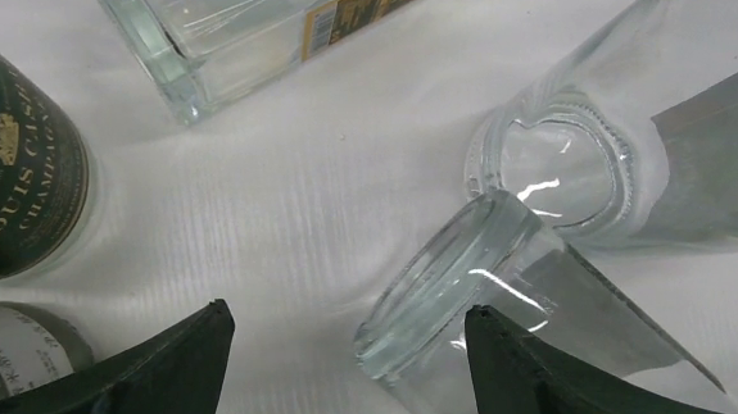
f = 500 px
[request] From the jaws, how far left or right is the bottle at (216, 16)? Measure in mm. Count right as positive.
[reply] -51
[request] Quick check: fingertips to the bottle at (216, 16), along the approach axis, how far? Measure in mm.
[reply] 105
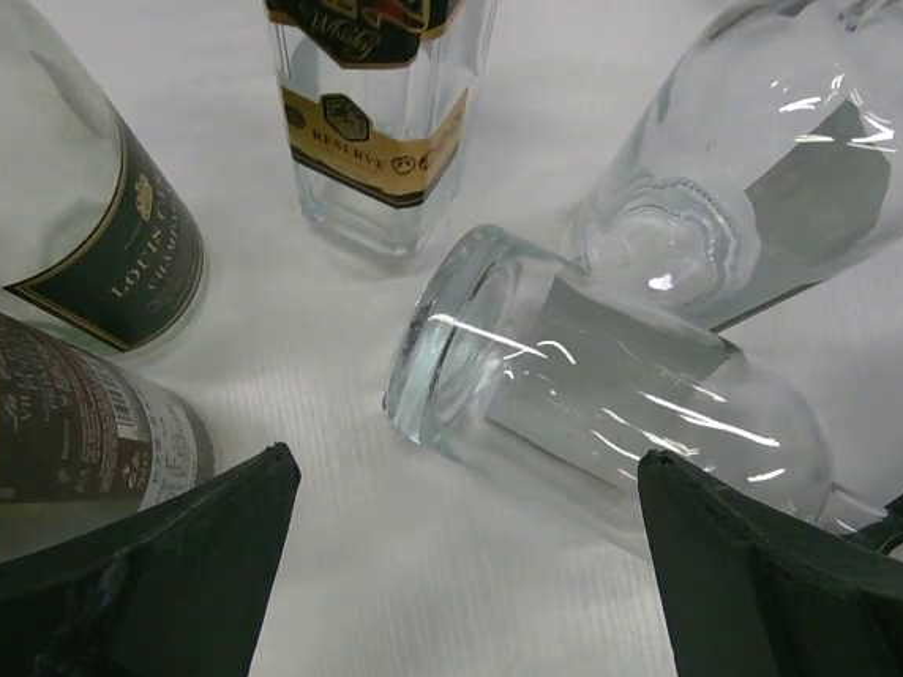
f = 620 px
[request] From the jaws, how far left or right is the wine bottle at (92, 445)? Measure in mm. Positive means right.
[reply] -94
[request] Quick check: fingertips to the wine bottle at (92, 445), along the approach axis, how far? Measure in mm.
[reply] 5
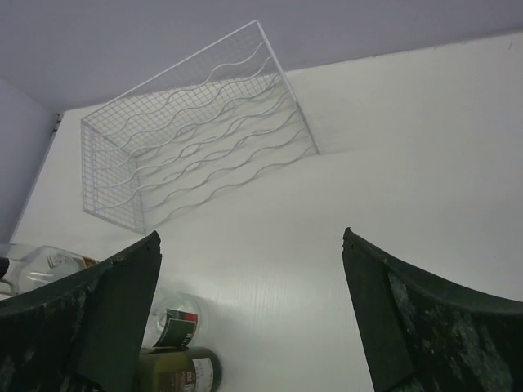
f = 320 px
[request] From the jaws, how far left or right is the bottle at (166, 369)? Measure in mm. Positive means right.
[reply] -104
